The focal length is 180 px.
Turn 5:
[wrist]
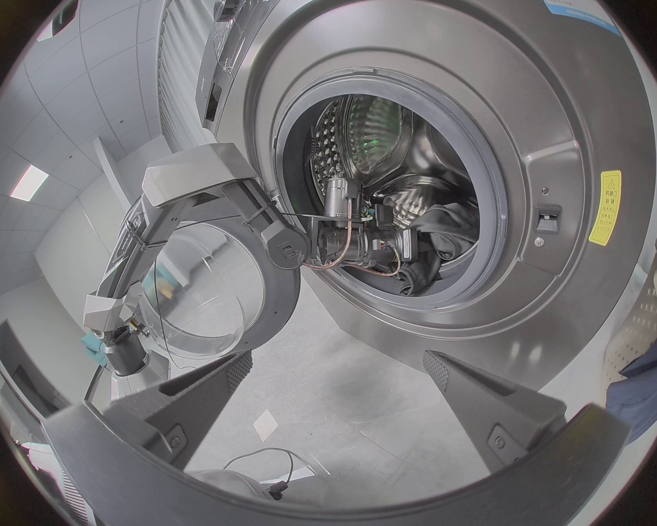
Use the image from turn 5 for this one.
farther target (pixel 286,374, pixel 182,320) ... Pixel 286,374.
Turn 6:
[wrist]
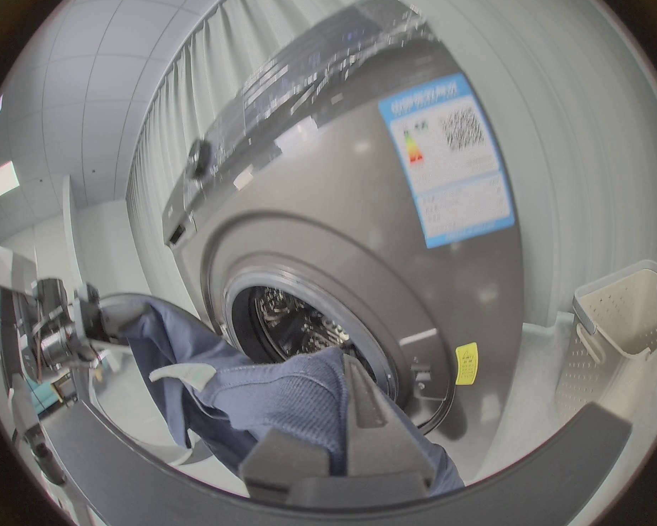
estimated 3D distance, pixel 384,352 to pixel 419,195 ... 15.9 cm.
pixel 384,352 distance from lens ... 18.4 cm.
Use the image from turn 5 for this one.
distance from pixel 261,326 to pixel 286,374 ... 32.8 cm.
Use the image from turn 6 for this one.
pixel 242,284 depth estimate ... 25.6 cm.
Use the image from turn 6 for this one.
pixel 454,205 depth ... 10.7 cm.
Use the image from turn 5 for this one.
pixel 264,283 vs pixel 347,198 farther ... Pixel 264,283.
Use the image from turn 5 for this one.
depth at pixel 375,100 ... 33.8 cm.
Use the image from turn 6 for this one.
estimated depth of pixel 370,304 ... 17.5 cm.
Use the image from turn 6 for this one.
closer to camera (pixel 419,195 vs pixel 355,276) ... Pixel 419,195.
